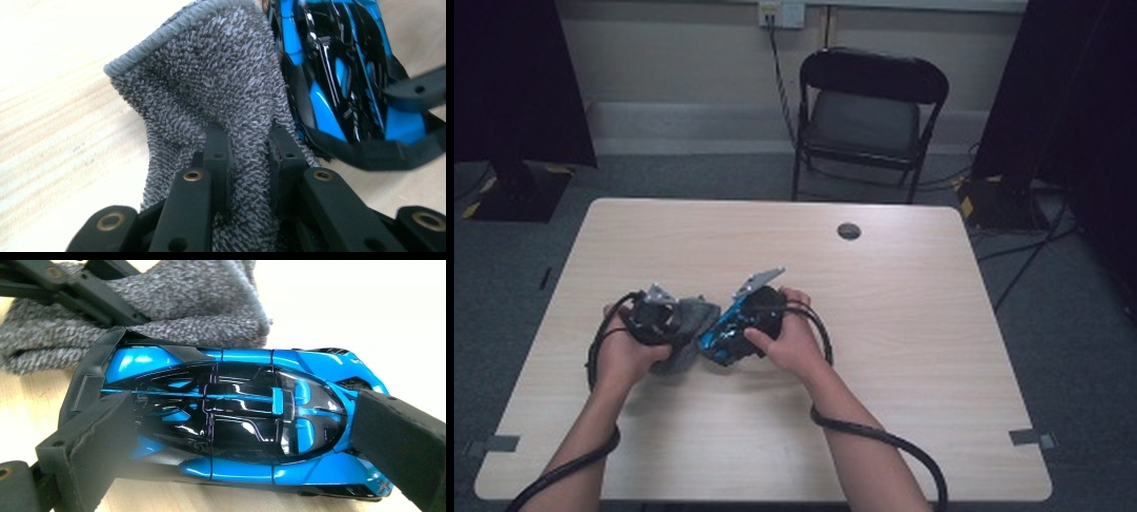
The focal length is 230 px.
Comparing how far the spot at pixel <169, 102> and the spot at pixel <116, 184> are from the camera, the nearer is the spot at pixel <169, 102>.
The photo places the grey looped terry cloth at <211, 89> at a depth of 86 mm.
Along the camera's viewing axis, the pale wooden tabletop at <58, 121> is 124 mm out.
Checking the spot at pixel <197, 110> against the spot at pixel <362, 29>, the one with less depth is the spot at pixel <197, 110>.
